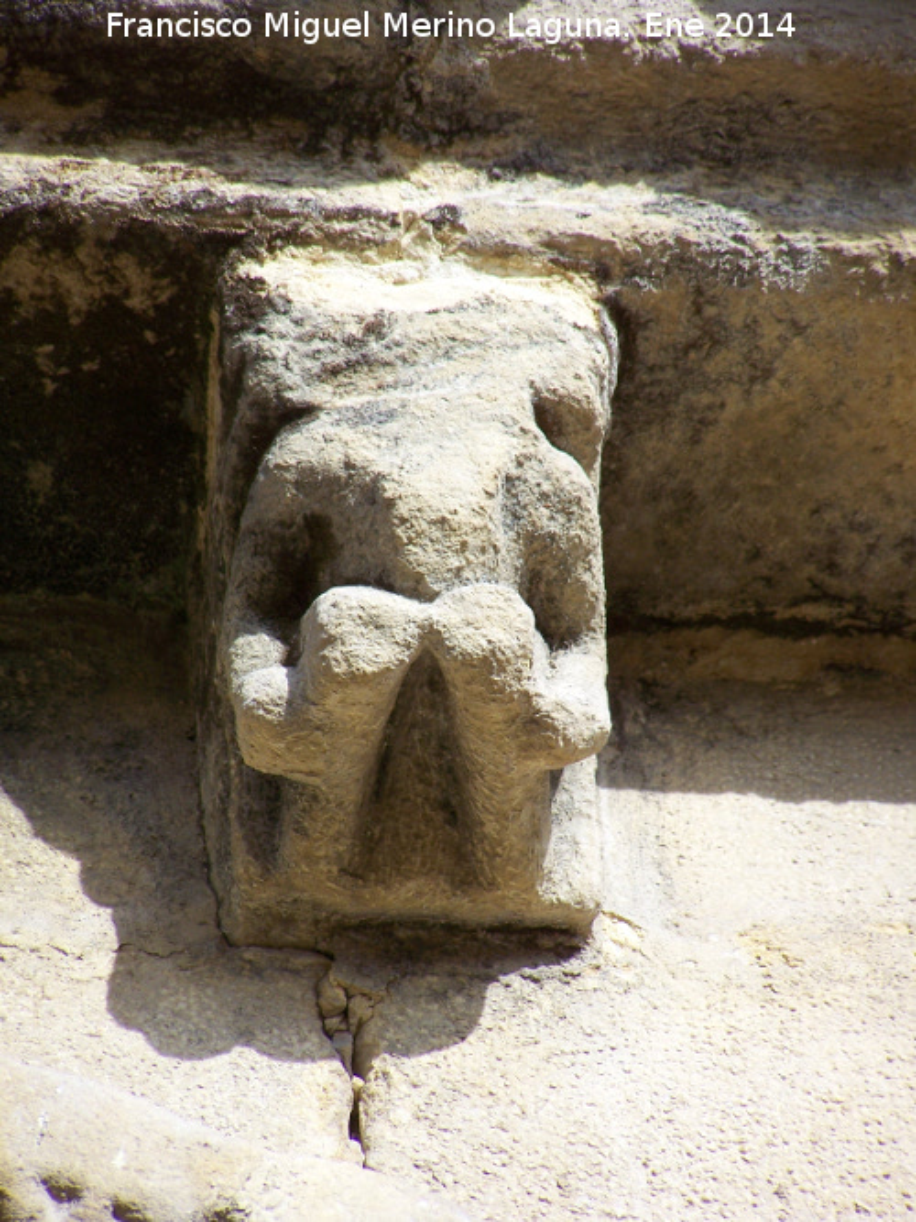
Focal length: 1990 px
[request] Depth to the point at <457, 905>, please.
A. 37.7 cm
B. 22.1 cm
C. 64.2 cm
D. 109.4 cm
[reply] D.
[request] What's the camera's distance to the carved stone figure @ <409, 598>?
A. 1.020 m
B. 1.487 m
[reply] A.
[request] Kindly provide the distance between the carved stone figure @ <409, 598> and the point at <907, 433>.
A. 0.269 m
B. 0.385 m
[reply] B.
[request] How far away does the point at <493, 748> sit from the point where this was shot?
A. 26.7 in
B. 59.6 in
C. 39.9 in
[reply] C.
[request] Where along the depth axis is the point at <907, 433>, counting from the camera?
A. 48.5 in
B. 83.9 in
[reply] A.
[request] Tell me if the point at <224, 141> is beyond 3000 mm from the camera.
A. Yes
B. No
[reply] B.
